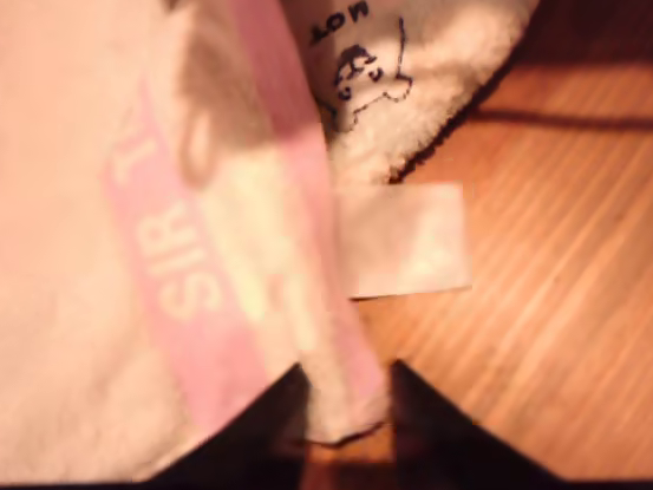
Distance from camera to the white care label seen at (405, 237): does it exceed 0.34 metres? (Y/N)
N
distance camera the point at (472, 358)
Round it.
approximately 13 centimetres
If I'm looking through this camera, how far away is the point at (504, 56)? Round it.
approximately 15 centimetres
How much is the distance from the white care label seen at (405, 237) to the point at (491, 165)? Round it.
approximately 3 centimetres
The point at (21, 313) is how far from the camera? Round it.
approximately 16 centimetres
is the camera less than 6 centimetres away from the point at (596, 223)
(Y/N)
N
